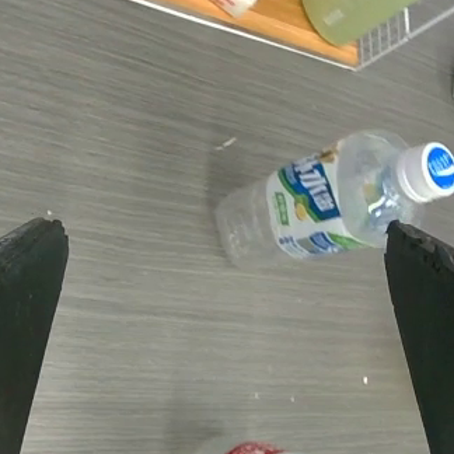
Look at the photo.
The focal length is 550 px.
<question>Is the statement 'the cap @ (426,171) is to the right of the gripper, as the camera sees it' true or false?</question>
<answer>true</answer>
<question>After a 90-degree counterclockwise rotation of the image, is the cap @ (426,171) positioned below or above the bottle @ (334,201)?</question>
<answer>above</answer>
